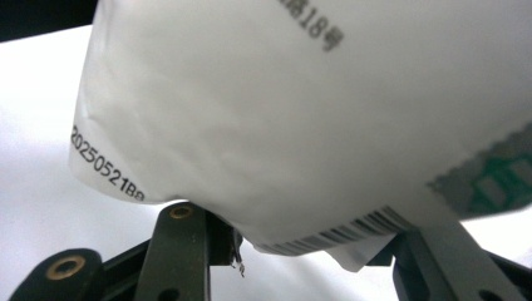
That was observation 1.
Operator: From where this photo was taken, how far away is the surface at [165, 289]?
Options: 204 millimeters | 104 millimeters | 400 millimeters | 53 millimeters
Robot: 53 millimeters
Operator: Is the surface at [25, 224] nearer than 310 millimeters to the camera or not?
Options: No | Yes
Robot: Yes
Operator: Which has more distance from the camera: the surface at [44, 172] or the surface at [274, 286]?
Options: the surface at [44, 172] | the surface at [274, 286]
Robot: the surface at [44, 172]
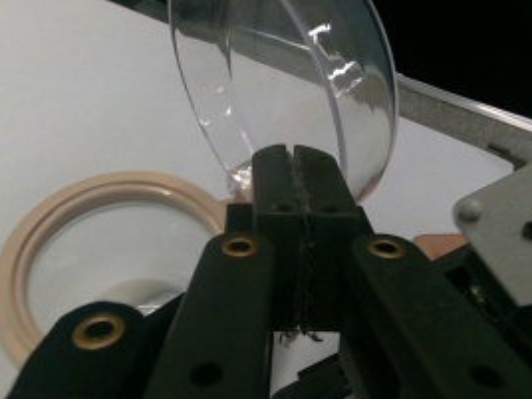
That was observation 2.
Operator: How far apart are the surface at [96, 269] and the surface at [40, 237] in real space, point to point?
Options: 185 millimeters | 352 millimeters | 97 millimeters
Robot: 97 millimeters
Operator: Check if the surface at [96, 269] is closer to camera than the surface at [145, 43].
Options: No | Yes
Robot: Yes
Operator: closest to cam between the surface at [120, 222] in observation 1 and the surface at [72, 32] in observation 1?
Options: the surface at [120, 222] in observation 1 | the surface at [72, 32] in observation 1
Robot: the surface at [120, 222] in observation 1
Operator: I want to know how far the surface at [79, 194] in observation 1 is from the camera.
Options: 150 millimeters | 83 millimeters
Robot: 150 millimeters
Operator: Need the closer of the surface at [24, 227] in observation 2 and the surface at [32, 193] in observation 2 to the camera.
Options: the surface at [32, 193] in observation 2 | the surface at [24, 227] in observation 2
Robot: the surface at [24, 227] in observation 2
